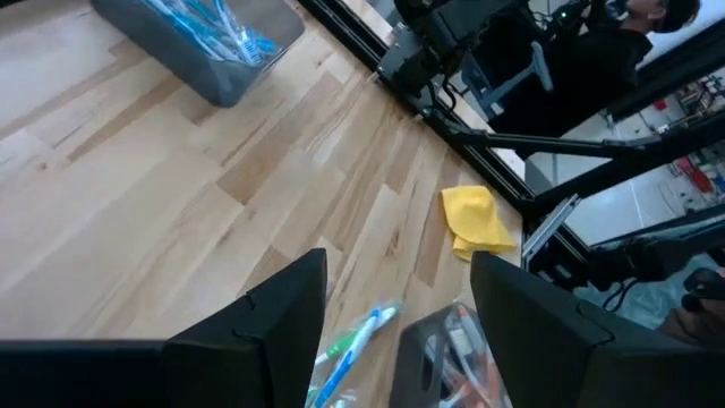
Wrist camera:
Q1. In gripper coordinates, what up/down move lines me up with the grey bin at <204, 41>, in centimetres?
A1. It's 9.0 cm up in the gripper's frame.

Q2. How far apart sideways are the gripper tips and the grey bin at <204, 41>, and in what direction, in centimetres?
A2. I'd say 18.5 cm to the left.

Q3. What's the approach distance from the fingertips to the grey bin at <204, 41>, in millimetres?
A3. 336 mm from the fingertips.

